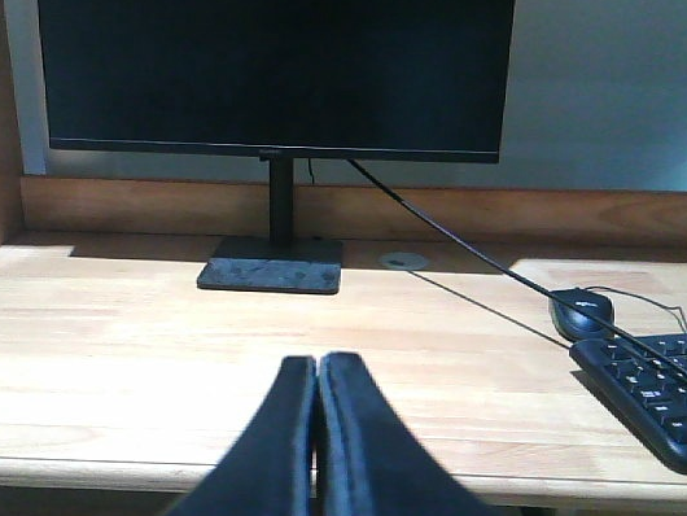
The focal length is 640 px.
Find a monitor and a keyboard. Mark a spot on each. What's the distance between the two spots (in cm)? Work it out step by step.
Monitor: pixel (275, 49), depth ≈ 73.3 cm
Keyboard: pixel (669, 392), depth ≈ 52.4 cm
Gap in the image plane ≈ 47.5 cm
Depth gap = 73.3 - 52.4 = 20.9 cm
Total distance = √(gap in the image plane² + depth gap²) = √(47.5² + 20.9²) = 51.9 cm
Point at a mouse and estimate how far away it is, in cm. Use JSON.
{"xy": [583, 313], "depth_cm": 63.0}
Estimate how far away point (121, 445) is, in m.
0.491
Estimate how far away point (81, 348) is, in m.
0.630
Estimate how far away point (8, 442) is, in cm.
49.1
